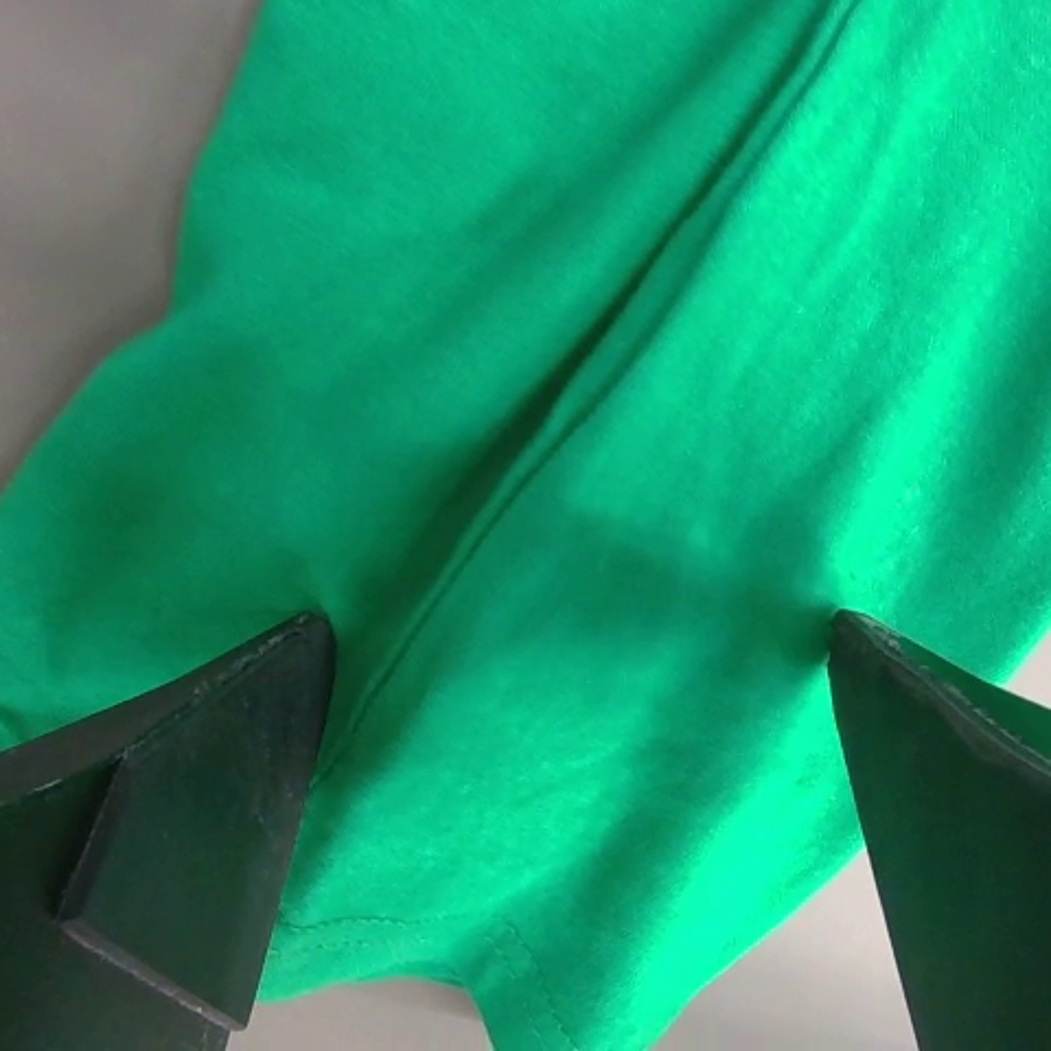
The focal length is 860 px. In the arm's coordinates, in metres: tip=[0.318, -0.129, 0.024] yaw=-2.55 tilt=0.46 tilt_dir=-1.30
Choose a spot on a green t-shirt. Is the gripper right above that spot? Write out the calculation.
Green t-shirt: pixel (607, 340)
Where the gripper would land: (577, 636)
Offset right in the picture ≈ 0.004 m
Offset up in the picture ≈ 0.053 m
Picture right, in the arm's axes = (cos(yaw), sin(yaw)) = (cos(-2.55), sin(-2.55)) = (-0.830, -0.558)
Picture up, in the arm's axes = (-sin(yaw), cos(yaw)) = (0.558, -0.830)
Move = offset right × picture right + offset up × picture up = 0.004 × (-0.830, -0.558) + 0.053 × (0.558, -0.830) = (0.026, -0.046) m
Goal = tip + move = (0.318, -0.129) + (0.026, -0.046) = (0.344, -0.175) m
Length of the move = √(0.026² + (-0.046)²) = 0.053 m
Lined up (within 0.02 m)? 0.053 ≥ 0.02, so no
